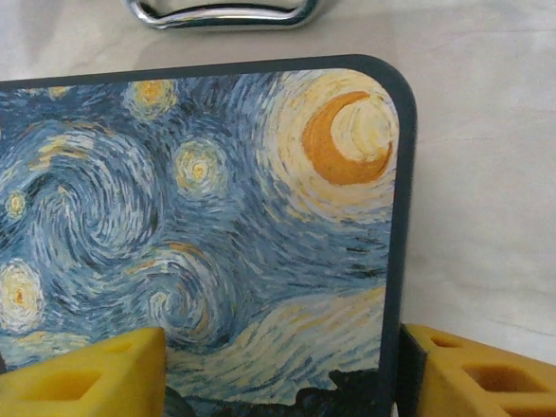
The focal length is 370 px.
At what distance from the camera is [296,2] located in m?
0.163

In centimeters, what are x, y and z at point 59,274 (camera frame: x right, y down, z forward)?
(-6.6, 2.0, 11.0)

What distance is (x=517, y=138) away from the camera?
131mm

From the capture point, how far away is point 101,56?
8.17 inches

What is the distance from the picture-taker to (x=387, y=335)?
7.6cm

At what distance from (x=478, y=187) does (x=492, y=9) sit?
0.215 ft

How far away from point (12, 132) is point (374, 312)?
0.124 meters

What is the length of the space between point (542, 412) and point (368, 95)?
0.207 ft

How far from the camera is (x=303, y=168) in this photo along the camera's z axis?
8.2 centimetres

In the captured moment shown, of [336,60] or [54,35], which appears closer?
[336,60]

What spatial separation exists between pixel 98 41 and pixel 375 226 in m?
0.206

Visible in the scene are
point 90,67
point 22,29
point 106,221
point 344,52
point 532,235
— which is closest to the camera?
point 106,221

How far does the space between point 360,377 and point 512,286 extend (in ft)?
0.276

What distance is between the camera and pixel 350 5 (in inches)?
6.11

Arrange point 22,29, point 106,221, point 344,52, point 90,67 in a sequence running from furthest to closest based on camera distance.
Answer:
point 22,29 → point 90,67 → point 344,52 → point 106,221

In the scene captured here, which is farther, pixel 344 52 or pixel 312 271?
pixel 344 52

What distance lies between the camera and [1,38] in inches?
9.55

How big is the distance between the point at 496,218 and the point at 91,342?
0.139 meters

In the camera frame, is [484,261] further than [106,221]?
Yes

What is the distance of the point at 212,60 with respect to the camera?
0.590 feet

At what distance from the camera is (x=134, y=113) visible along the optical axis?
99 mm

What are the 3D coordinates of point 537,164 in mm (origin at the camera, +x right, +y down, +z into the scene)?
(90, -15, 128)

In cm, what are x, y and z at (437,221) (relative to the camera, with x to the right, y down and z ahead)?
(6.0, 0.5, 14.0)
